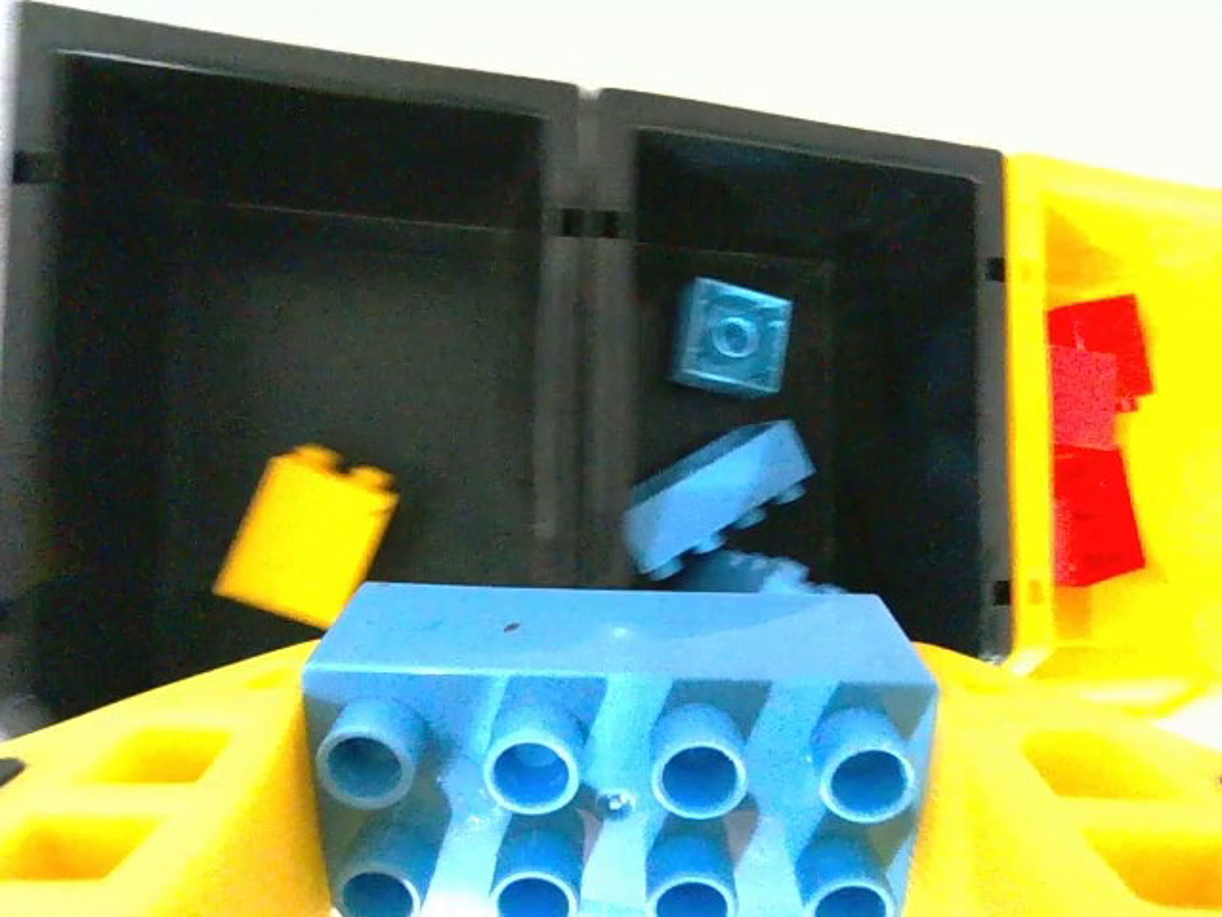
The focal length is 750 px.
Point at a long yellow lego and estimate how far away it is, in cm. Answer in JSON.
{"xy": [316, 520], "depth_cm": 20.0}
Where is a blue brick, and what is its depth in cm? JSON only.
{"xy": [604, 753], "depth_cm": 7.5}
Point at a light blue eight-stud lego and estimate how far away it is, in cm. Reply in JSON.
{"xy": [757, 467], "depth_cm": 23.2}
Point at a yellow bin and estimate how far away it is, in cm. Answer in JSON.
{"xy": [1131, 640], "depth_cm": 28.4}
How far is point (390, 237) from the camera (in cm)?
24.0
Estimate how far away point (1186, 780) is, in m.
0.063
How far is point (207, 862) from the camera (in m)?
0.059
